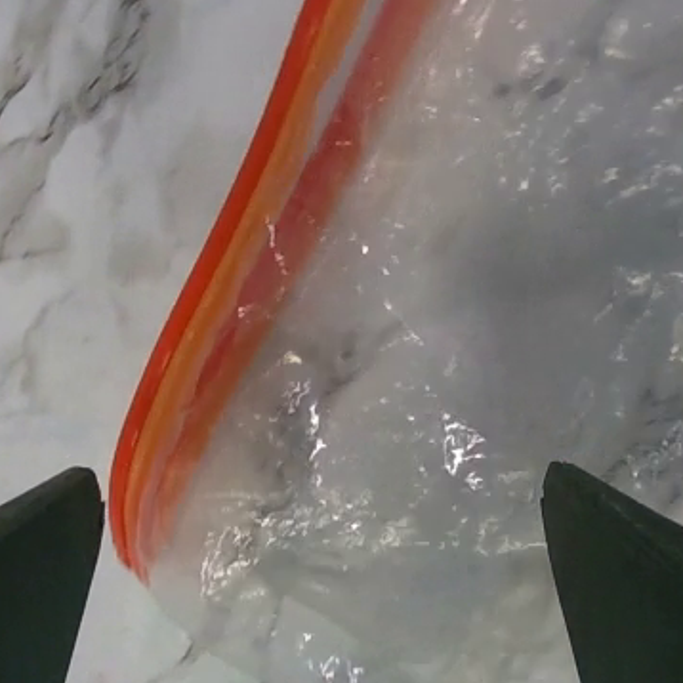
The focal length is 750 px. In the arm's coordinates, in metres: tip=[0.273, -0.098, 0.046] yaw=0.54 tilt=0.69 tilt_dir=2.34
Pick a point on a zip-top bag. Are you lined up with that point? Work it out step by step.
Zip-top bag: at (594, 248)
Spot straight below the gripper: (351, 439)
Gap right in the picture ≈ 0.055 m
Gap up in the picture ≈ 0.045 m
Picture right, in the arm's axes = (cos(yaw), sin(yaw)) = (cos(0.54), sin(0.54)) = (0.858, 0.514)
Picture up, in the arm's axes = (-sin(yaw), cos(yaw)) = (-0.514, 0.858)
Move = gap right · picture right + gap up · picture up = 0.055 · (0.858, 0.514) + 0.045 · (-0.514, 0.858) = (0.024, 0.067) m
Goal = tip + move = (0.273, -0.098) + (0.024, 0.067) = (0.297, -0.031) m
Distance to move = √(0.024² + 0.067²) = 0.071 m
Lined up (within 0.02 m)? 0.071 ≥ 0.02, so no
